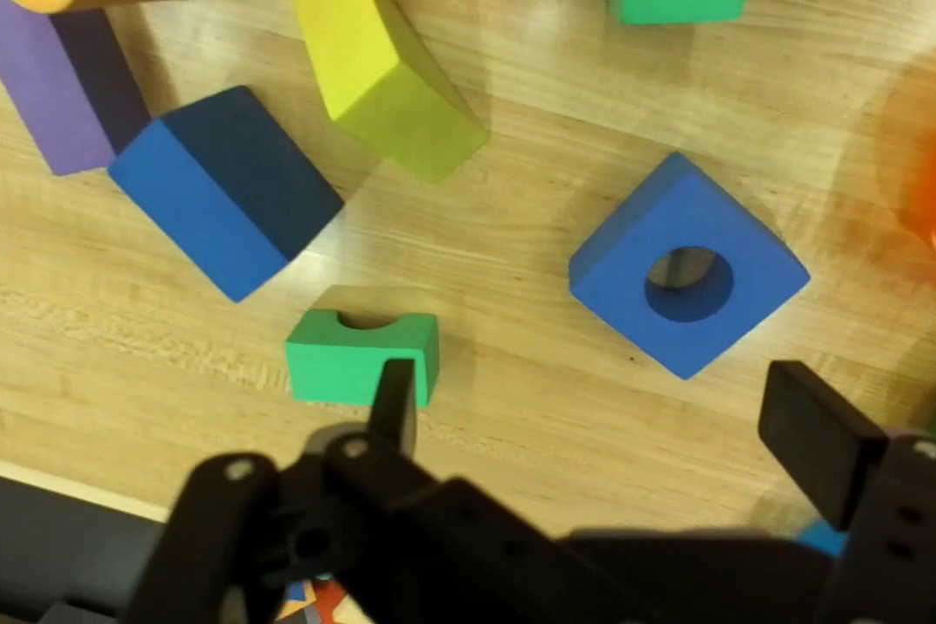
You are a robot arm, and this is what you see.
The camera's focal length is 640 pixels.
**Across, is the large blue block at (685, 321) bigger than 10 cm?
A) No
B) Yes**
A

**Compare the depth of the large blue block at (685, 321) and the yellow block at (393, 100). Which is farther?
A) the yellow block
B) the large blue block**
B

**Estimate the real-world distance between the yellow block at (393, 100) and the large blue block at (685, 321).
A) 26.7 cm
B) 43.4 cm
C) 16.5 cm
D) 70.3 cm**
C

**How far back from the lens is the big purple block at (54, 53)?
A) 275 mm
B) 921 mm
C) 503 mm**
A

